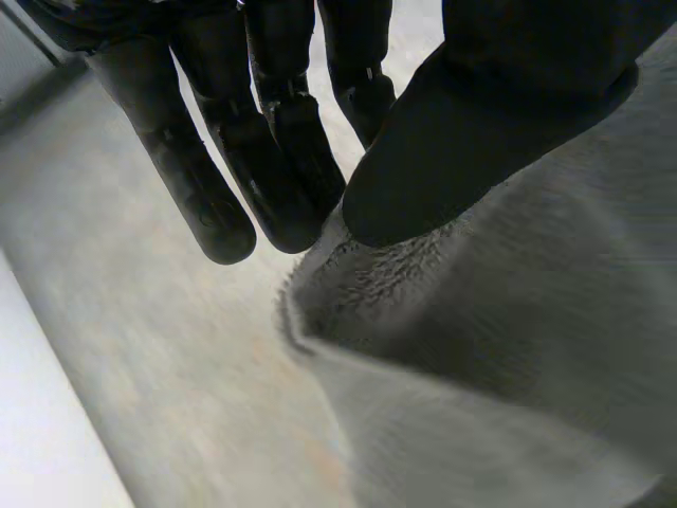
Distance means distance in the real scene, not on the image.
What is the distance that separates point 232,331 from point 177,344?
0.10 m

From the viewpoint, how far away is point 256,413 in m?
0.59

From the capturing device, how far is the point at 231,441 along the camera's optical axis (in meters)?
0.58

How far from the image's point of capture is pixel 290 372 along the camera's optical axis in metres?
0.60

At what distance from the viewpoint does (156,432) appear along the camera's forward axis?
62.4cm

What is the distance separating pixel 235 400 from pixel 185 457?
104 mm

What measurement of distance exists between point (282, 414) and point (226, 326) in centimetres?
17.7

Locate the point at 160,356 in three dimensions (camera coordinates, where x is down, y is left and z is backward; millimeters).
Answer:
(164, 298, -687)

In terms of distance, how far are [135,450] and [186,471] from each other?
0.10 meters

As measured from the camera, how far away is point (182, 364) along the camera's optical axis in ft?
2.18

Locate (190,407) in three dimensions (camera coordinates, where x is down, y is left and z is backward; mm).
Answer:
(228, 225, -625)

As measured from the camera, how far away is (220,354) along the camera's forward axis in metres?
0.65

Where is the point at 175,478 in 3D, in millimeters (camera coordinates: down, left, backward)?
(312, 232, -580)

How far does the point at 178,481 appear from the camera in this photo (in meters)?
0.58

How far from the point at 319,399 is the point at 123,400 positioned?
0.34m

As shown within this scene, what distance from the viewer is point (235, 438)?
57.9 centimetres

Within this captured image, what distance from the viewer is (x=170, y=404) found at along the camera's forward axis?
638mm

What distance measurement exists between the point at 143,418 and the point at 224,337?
17.5cm
